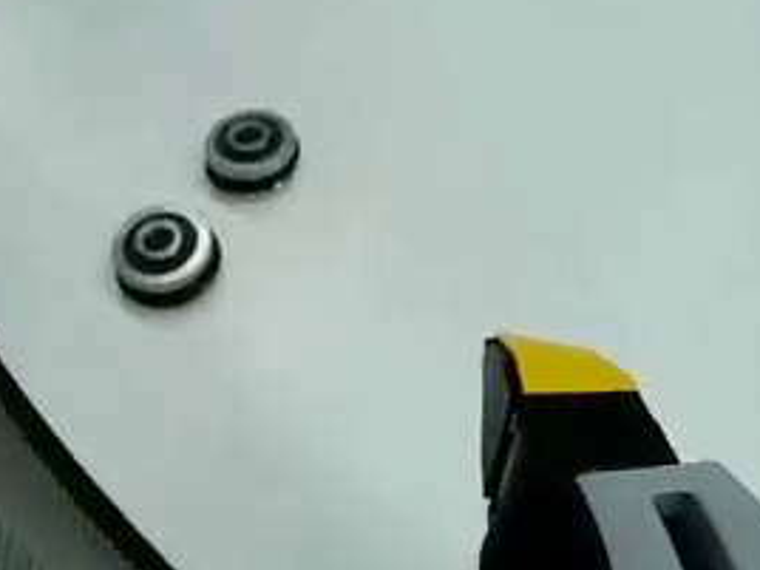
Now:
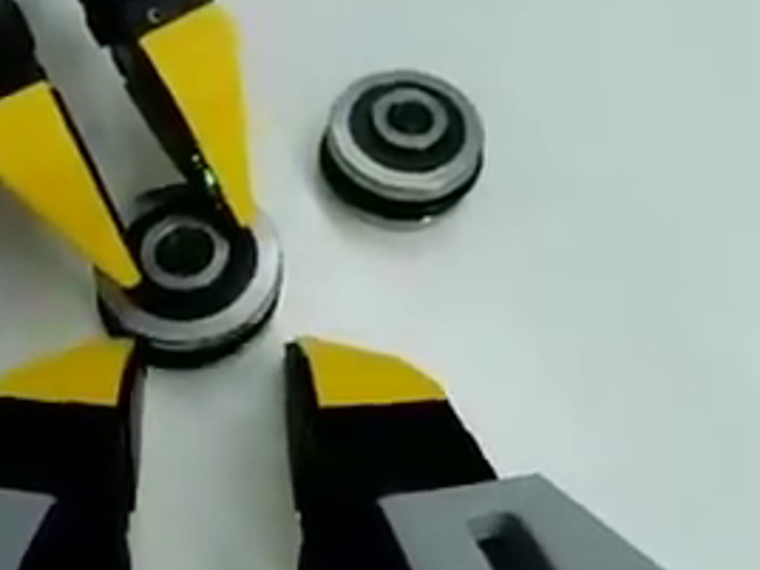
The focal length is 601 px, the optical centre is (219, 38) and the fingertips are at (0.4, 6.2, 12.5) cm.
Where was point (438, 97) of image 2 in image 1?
[262, 120]
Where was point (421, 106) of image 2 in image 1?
[253, 127]
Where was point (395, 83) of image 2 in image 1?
[236, 119]
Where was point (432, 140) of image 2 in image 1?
[264, 142]
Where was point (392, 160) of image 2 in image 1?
[245, 159]
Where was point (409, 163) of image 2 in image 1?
[255, 157]
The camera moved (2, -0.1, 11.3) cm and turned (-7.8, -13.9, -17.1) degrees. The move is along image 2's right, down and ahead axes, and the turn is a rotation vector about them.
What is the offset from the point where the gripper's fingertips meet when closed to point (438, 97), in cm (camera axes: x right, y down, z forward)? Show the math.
In image 1: (262, 120)
Lens distortion: too large to triangulate
Depth by eye ≈ 15.2 cm
Right of the camera ≈ 5.8 cm
Down from the camera ≈ 1.6 cm
Offset = (right, down, depth) - fingertips = (5.8, 1.6, 15.2) - (0.4, 6.2, 12.5) = (5.4, -4.6, 2.7) cm
Between the fingers? no
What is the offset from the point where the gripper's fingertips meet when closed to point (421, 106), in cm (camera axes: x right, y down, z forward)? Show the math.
In image 1: (253, 127)
Lens distortion: too large to triangulate
Depth by eye ≈ 14.8 cm
Right of the camera ≈ 5.2 cm
Down from the camera ≈ 1.7 cm
Offset = (right, down, depth) - fingertips = (5.2, 1.7, 14.8) - (0.4, 6.2, 12.5) = (4.8, -4.5, 2.3) cm
Between the fingers? no
